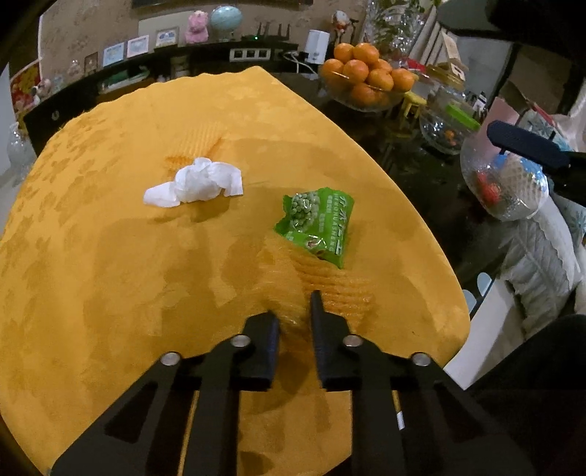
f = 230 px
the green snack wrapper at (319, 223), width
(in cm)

Approx. 4.5 centimetres

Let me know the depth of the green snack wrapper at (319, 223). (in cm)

Approx. 14.9 centimetres

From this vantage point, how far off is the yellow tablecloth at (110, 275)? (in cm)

Approx. 12.0 centimetres

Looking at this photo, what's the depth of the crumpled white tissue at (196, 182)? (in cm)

Approx. 15.5 centimetres

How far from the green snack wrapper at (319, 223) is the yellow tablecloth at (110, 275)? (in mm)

Approx. 154 millimetres

